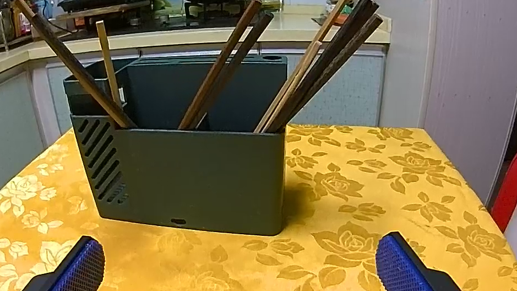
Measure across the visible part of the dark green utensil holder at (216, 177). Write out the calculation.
Real size ≈ 17.4 cm
Edge pixels: (171, 226), (176, 57)
Size in pixels = sqrt((176 - 171)^2 + (226 - 57)^2) = 169 px
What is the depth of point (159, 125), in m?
0.342
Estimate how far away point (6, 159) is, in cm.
92.5
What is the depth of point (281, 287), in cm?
27.3
